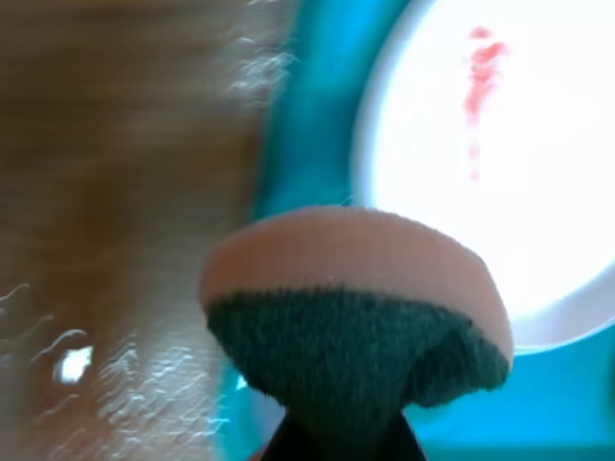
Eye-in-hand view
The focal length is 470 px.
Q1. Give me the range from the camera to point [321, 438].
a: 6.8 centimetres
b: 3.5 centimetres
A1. a: 6.8 centimetres

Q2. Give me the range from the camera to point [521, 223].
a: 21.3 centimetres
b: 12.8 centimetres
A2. a: 21.3 centimetres

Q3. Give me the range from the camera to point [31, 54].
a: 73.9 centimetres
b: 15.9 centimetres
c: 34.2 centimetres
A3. b: 15.9 centimetres

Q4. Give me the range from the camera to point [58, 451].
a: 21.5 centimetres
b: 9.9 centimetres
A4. a: 21.5 centimetres

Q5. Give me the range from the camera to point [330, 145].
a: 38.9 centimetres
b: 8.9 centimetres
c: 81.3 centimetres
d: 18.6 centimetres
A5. d: 18.6 centimetres

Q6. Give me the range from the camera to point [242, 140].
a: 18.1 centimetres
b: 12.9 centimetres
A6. a: 18.1 centimetres

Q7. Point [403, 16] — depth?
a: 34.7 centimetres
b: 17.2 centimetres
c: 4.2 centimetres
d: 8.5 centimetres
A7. b: 17.2 centimetres

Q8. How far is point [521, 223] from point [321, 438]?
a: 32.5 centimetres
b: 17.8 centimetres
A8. b: 17.8 centimetres

